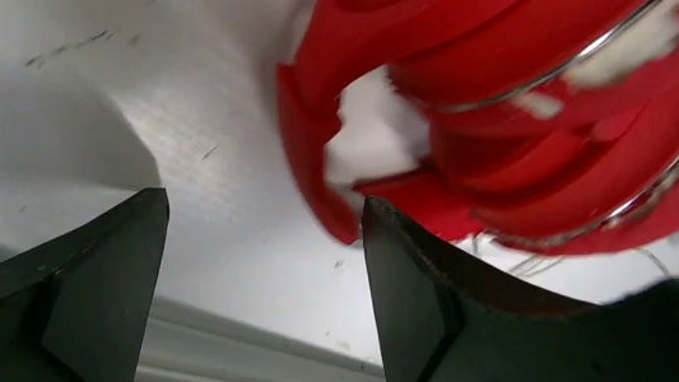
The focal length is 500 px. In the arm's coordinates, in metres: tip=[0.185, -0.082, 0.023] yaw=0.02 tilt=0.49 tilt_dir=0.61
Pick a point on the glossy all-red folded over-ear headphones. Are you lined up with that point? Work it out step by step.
Glossy all-red folded over-ear headphones: pixel (512, 27)
Spot straight below the gripper: (241, 169)
Error right in the picture ≈ 0.029 m
Error up in the picture ≈ 0.068 m
Picture right, in the arm's axes = (cos(yaw), sin(yaw)) = (cos(0.02), sin(0.02)) = (1.000, 0.020)
Picture up, in the arm's axes = (-sin(yaw), cos(yaw)) = (-0.020, 1.000)
Move = error right × picture right + error up × picture up = 0.029 × (1.000, 0.020) + 0.068 × (-0.020, 1.000) = (0.028, 0.069) m
New position = tip + move = (0.185, -0.082) + (0.028, 0.069) = (0.213, -0.013) m
Length of the move = √(0.028² + 0.069²) = 0.074 m
Lined up (within 0.02 m)? 0.074 ≥ 0.02, so no
